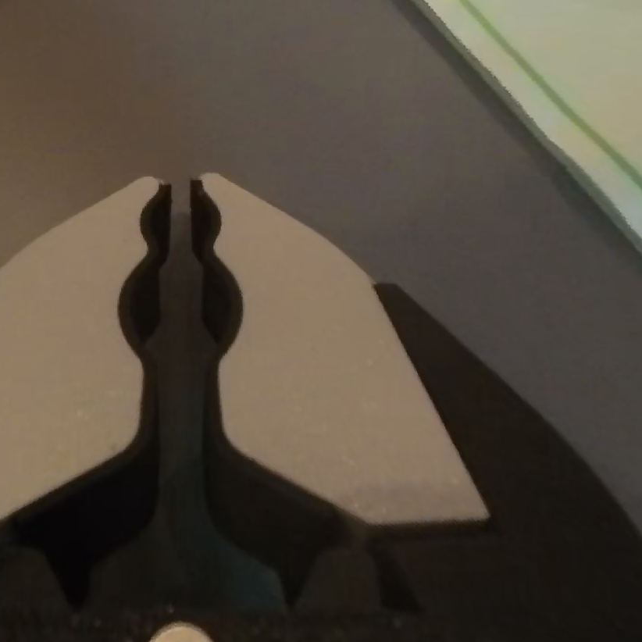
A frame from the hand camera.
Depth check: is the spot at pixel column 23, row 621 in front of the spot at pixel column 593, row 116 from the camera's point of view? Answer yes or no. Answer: yes
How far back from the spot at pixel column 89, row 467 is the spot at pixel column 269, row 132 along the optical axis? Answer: It's 90 millimeters farther away.
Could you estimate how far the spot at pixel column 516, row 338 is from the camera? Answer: 159 millimeters from the camera.
